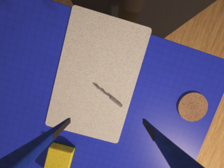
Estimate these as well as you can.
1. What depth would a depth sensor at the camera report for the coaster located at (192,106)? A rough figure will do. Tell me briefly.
Somewhere near 11 inches.
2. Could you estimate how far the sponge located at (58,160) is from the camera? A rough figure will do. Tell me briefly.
Roughly 11 inches from the viewpoint.
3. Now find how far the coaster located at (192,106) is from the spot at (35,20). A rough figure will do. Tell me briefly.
Approximately 20 inches.
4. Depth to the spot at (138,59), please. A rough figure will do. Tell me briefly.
Depth: 10 inches.
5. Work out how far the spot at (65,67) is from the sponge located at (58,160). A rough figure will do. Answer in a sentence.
It's about 10 inches.
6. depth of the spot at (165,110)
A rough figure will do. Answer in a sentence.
The spot at (165,110) sits about 11 inches away.
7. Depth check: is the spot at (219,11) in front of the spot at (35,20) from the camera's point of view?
no
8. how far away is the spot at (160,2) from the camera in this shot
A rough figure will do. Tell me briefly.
Close to 20 inches.
